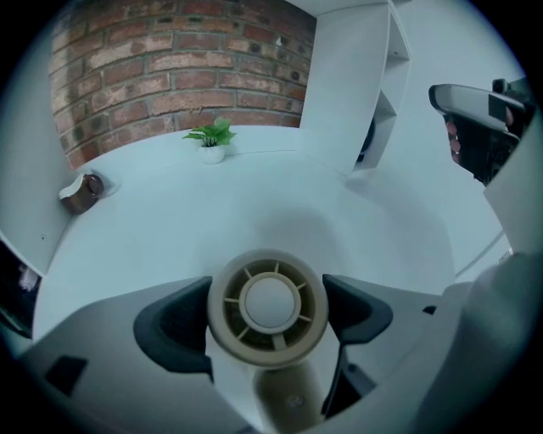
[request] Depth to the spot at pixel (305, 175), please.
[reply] 30.7 cm
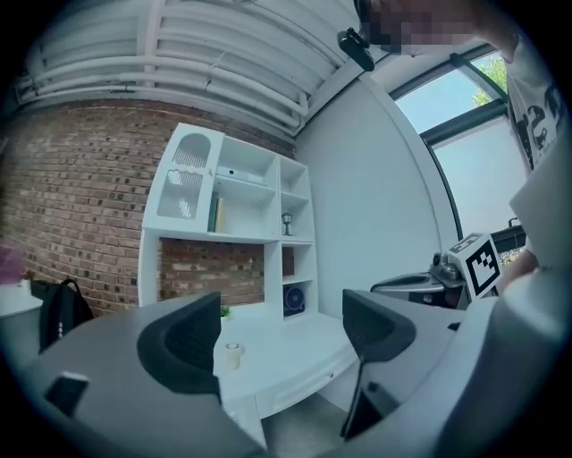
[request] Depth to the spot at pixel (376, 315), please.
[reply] 4.5 cm
